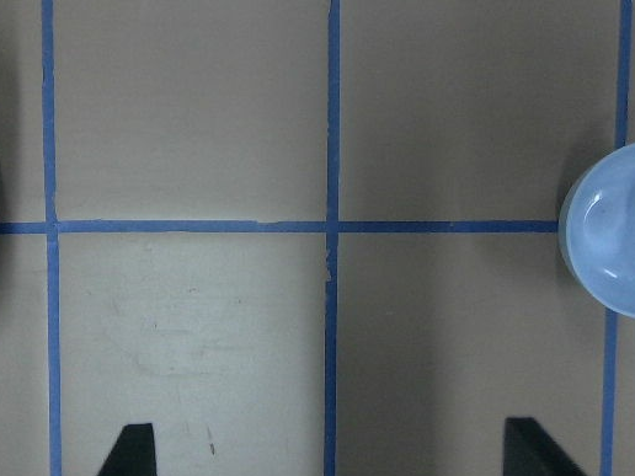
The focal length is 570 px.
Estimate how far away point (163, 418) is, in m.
0.497
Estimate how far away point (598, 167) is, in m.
0.430
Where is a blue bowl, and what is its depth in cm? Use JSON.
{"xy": [615, 214], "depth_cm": 47.3}
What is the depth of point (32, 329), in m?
0.494
